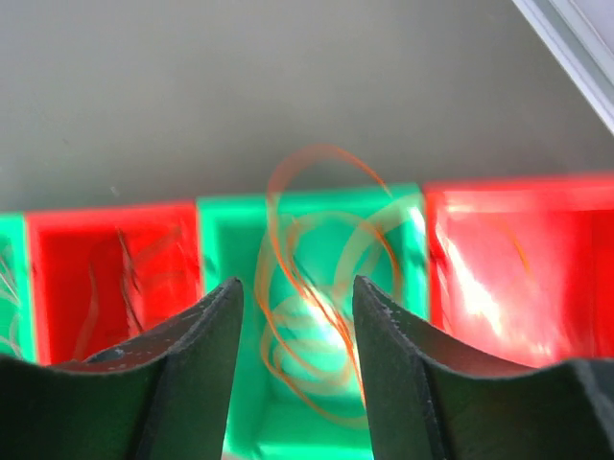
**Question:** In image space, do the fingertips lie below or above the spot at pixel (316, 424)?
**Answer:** above

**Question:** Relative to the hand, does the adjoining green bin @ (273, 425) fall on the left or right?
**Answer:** left

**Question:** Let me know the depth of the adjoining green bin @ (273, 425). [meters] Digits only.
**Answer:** 0.258

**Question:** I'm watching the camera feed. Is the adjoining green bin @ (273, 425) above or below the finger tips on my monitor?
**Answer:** below

